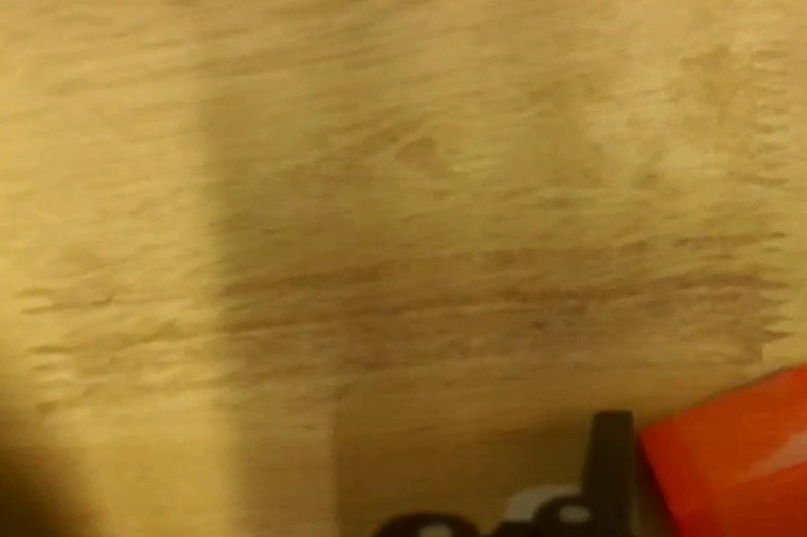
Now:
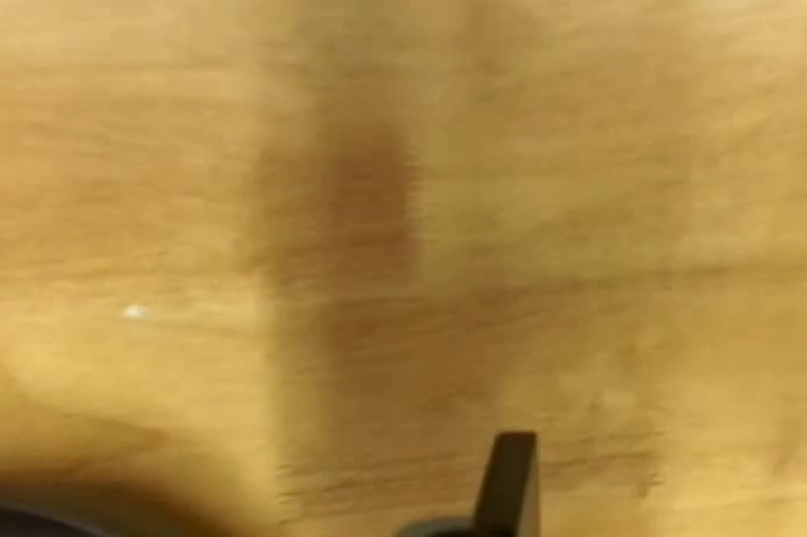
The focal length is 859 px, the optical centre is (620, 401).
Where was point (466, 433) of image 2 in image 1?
[400, 228]
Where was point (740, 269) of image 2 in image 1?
out of view
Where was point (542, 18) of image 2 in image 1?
out of view
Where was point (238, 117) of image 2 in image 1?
out of view
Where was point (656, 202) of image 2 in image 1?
out of view
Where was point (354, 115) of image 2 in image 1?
out of view
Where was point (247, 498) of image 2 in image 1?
out of view
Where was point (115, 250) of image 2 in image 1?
out of view
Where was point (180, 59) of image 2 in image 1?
out of view
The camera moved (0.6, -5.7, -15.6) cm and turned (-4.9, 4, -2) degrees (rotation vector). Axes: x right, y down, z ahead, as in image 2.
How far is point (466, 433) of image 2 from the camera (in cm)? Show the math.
Same point in image 1: (400, 228)
Lens distortion: small
Without the rotation = (400, 228) rotated by (4.9, -4, 2) degrees = (337, 136)
Disparity in y = 136 − 433 = -297 px
Pixels from centre = 136 − 401 = -265 px
Depth = (focal length × move down − pixels from centre × move ahead) ÷ disparity = (859 × (-5.7) − (-265) × (-15.6)) ÷ (-297) = (-4896.3 − 4134) ÷ (-297) = -9030.3 ÷ (-297) = 30.4 cm
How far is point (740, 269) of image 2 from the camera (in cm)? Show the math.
Same point in image 1: out of view, so can't triangulate
Depth by eye ≈ 31.0 cm
